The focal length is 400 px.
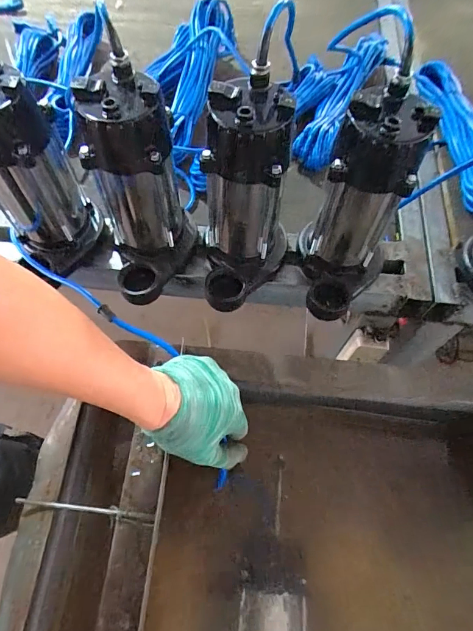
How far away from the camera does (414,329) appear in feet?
2.09

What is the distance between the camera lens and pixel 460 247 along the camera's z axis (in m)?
0.61

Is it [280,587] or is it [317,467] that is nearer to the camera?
[280,587]

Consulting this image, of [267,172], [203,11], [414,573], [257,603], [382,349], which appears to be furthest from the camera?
[203,11]

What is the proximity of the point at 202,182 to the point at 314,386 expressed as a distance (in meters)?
0.37

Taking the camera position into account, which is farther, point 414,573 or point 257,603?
point 414,573

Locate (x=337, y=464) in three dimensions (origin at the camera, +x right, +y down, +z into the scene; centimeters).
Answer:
(14.9, 22.0, 58.1)

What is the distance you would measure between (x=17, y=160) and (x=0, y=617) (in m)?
0.47

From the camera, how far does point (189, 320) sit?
1.29 metres

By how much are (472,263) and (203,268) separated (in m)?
0.39

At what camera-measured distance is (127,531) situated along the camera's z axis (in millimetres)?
419

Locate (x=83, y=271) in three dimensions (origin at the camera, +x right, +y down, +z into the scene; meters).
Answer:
(-0.227, -0.065, 0.585)

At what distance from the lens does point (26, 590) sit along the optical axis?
1.286 ft

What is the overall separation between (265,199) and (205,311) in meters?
0.84

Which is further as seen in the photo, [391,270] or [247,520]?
[391,270]

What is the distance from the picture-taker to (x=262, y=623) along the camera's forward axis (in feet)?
1.51

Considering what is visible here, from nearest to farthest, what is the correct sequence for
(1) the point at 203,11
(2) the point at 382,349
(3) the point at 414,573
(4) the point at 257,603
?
(4) the point at 257,603 < (3) the point at 414,573 < (2) the point at 382,349 < (1) the point at 203,11

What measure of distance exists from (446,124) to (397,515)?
65.9 centimetres

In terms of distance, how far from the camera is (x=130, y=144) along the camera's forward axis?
15.92 inches

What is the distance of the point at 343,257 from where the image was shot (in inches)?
21.16

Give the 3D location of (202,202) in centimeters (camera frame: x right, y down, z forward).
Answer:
(-5.6, -18.4, 64.9)

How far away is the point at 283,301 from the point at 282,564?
0.36 metres

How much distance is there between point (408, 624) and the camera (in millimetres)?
505
